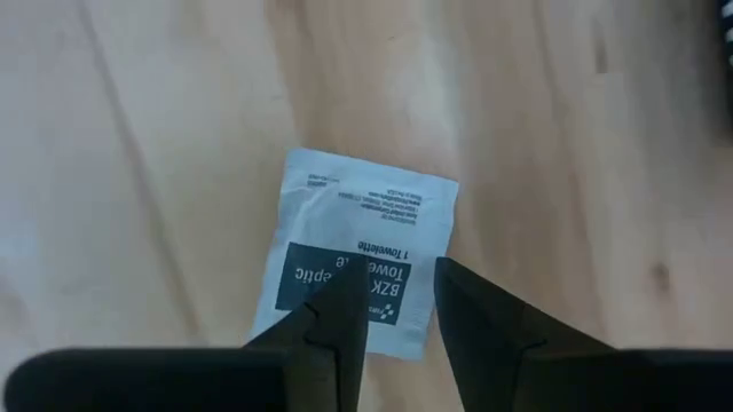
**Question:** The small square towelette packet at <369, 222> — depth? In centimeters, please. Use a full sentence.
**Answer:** The z-distance from the camera to the small square towelette packet at <369, 222> is 10.2 cm.

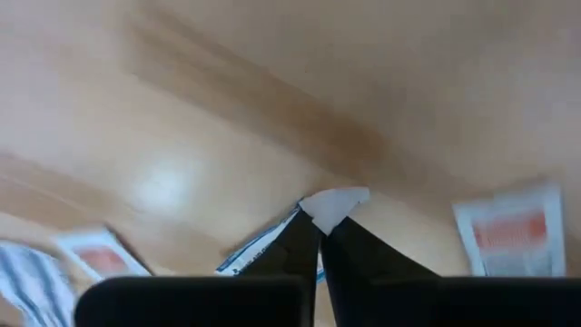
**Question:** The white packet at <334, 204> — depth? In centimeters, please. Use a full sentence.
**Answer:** The z-distance from the camera to the white packet at <334, 204> is 9.7 cm.

